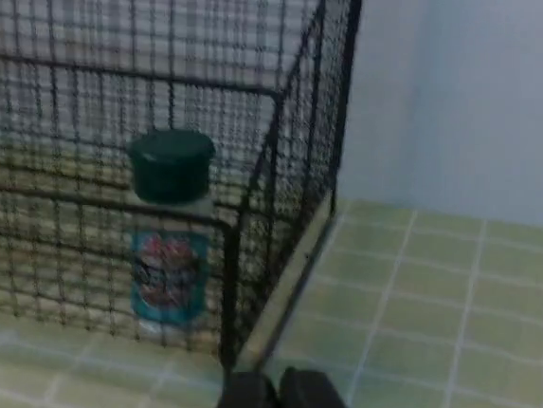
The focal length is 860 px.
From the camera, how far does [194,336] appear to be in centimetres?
46.5

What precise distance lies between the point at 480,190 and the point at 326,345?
19.1 centimetres

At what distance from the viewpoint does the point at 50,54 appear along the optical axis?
65.1 cm

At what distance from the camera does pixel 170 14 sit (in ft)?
2.012

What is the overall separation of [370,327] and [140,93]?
257 mm

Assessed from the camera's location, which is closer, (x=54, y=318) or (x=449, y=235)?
(x=54, y=318)

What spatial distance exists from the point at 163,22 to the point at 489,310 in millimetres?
302

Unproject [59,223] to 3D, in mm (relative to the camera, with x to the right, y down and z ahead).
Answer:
(-141, 13, 568)

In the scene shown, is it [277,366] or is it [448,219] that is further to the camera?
[448,219]

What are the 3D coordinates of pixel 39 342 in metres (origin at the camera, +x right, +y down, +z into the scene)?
(-0.127, 0.075, 0.466)

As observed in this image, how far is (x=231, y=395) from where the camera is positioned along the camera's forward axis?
0.347 ft

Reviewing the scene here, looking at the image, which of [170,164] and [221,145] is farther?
[221,145]

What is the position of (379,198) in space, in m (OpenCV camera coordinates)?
(0.078, -0.004, 0.624)

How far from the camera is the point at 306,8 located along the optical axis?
58.3 cm

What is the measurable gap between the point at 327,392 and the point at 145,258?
28.9 centimetres

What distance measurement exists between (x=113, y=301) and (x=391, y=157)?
226mm

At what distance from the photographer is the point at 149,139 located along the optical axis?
379 millimetres

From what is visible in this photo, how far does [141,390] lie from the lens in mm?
436

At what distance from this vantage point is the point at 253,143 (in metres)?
0.631

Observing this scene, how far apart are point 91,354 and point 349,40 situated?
9.81 inches

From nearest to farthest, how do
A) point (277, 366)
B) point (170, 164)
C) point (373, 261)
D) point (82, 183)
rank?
point (170, 164)
point (277, 366)
point (373, 261)
point (82, 183)

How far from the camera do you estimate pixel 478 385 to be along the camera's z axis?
0.449 metres

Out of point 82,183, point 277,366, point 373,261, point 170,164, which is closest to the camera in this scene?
point 170,164
